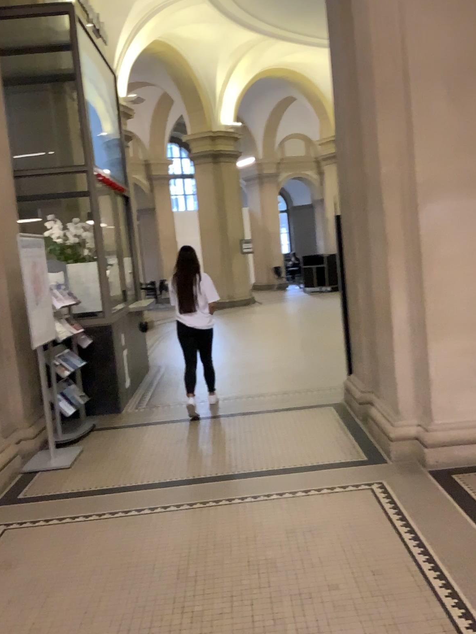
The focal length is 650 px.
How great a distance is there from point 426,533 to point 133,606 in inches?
59.1

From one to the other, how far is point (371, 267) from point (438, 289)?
0.59m

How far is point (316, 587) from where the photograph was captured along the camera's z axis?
295cm

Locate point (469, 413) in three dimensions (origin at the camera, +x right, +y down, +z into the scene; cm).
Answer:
(155, 65, 435)

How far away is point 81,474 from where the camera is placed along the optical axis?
15.7ft

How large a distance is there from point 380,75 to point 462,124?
641mm

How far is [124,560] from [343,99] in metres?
3.39

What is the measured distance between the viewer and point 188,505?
160 inches

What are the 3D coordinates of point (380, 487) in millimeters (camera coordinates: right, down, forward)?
(881, 1051, 4023)

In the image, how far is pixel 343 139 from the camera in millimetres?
4807

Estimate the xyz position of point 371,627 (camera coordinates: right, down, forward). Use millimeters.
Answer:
(534, 1242, 2614)

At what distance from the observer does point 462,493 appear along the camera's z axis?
379 centimetres

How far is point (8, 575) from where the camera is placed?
11.1 ft

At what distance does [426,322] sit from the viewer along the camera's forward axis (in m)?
4.34

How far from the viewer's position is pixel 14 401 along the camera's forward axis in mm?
5049

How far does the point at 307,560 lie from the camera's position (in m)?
3.21

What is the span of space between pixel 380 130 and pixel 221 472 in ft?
8.47
